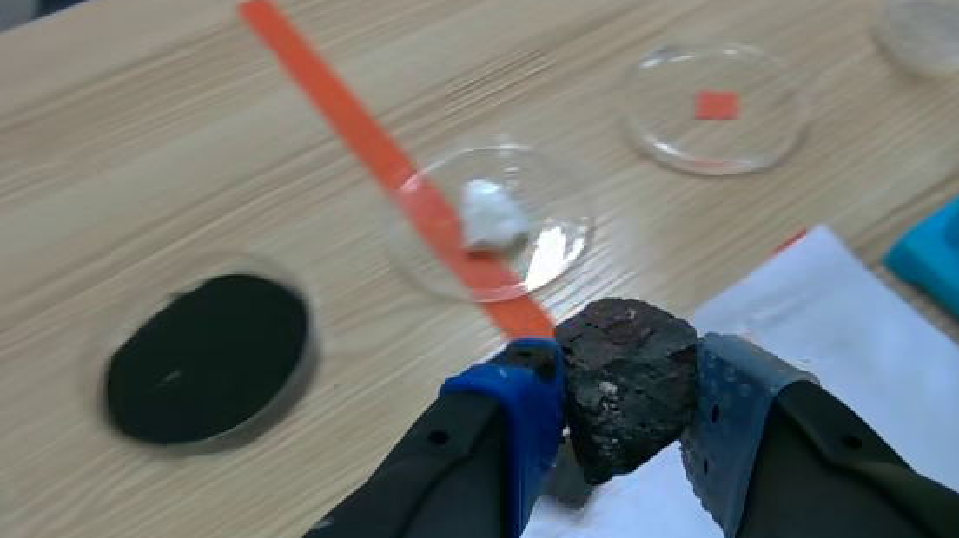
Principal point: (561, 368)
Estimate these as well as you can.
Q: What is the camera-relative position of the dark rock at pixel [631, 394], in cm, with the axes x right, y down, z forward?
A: (1.2, 0.5, 11.9)
